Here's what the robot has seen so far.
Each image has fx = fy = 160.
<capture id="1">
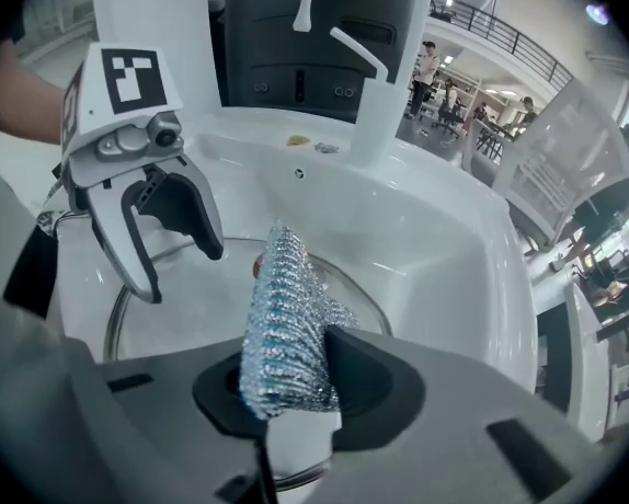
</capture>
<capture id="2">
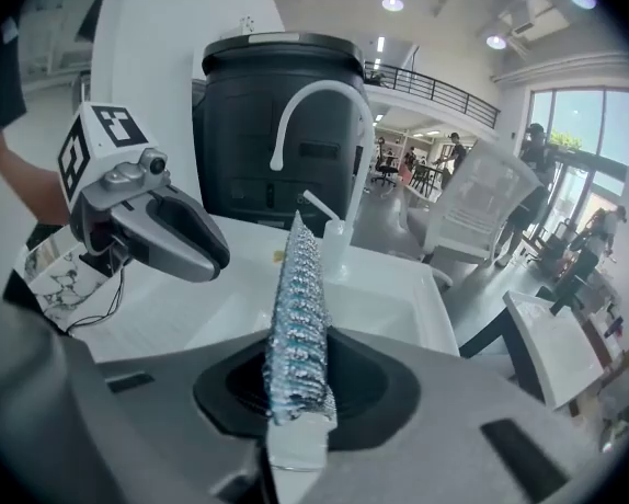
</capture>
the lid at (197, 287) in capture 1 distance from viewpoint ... 241 millimeters
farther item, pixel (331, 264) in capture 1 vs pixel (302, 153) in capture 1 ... Pixel (331, 264) in capture 1
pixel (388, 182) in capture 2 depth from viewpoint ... 3961 millimeters
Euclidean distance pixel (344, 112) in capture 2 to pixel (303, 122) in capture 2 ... 128 millimeters
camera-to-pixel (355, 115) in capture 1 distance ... 356 millimeters
